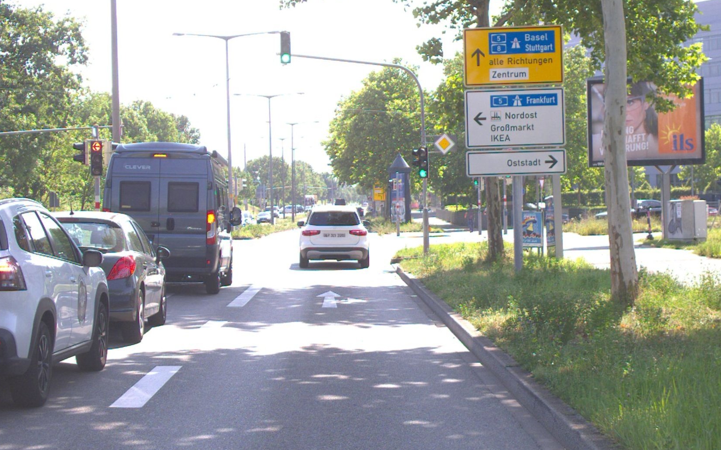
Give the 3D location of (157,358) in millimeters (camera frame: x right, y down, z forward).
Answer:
(-2069, 1345, 15172)

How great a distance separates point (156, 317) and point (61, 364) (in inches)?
225

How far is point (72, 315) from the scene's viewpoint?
12025 mm

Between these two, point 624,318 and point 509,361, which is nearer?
point 509,361

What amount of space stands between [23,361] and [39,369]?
25 centimetres

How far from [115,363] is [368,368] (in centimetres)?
240

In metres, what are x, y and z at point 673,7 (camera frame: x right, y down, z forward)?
(5.96, -4.12, 28.40)

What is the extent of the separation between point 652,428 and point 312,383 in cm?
527

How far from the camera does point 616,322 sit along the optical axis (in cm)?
1486

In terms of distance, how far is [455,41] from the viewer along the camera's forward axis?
110 feet

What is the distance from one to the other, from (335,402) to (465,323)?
736 centimetres

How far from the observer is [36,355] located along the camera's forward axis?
10.9 meters

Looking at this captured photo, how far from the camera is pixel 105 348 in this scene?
13.6m

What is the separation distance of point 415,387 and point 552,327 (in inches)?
111

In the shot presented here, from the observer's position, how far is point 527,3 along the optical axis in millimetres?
36741

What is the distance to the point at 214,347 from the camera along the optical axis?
1624 centimetres

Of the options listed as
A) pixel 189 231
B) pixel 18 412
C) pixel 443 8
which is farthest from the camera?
pixel 443 8

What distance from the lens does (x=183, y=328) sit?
19.0 m

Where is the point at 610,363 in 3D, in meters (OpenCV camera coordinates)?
(2.05, 1.13, 12.23)

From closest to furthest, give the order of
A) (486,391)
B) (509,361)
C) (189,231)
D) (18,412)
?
(18,412) → (486,391) → (509,361) → (189,231)

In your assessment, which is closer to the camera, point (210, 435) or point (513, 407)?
point (210, 435)

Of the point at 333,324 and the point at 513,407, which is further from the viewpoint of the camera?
the point at 333,324

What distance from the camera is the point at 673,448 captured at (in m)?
7.53
